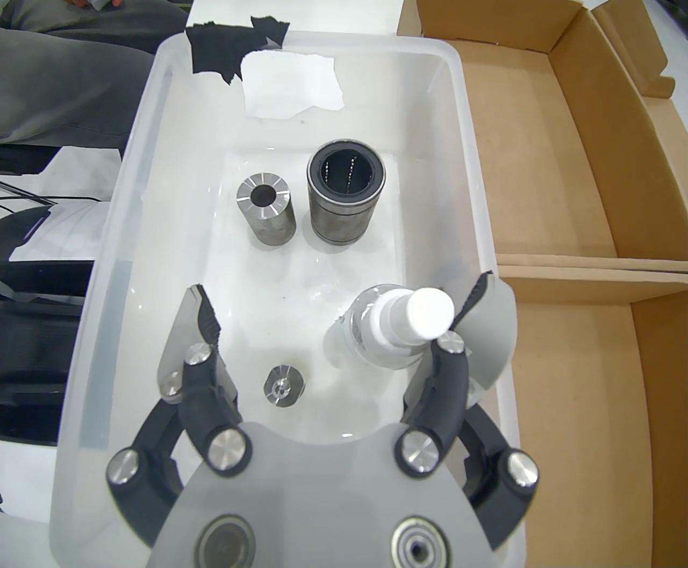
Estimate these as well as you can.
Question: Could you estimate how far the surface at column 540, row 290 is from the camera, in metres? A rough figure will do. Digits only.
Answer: 0.18

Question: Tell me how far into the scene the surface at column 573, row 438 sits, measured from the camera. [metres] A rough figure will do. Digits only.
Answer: 0.19

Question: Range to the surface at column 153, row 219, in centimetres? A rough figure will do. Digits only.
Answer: 16

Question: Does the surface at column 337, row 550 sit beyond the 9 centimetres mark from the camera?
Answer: no

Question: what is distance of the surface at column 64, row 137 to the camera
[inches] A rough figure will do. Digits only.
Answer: 16

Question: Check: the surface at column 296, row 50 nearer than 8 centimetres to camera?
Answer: no

